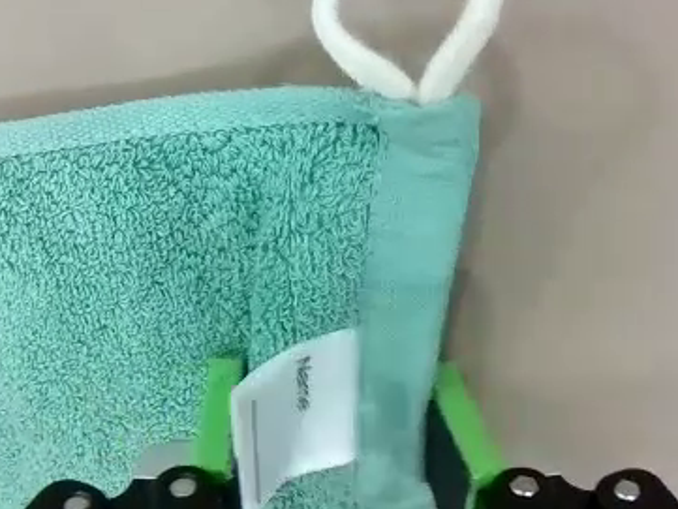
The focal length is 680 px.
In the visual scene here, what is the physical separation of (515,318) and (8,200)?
11.7cm

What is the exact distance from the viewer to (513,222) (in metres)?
0.14

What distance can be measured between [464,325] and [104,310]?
0.08 metres

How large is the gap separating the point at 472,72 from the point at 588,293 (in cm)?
5.6

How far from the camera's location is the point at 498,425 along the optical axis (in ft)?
0.53

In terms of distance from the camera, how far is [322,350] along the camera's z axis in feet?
0.44

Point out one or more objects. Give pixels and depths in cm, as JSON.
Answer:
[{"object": "sea-green towel", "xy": [2, 305], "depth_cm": 15.4}]

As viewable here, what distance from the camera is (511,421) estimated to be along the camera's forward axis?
0.526 ft

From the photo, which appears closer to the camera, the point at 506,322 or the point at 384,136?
the point at 384,136

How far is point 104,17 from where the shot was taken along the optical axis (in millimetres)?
132

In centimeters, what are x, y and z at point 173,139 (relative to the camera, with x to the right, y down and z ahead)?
(-3.3, -2.3, 13.3)

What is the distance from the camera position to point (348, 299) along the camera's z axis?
13.5cm

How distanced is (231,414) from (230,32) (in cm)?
7.4

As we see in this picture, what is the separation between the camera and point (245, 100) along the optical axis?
0.421 feet

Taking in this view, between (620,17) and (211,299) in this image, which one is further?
(211,299)

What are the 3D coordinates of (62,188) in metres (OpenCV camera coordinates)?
(-0.060, -0.014, 0.140)

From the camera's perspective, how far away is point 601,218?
0.452 ft
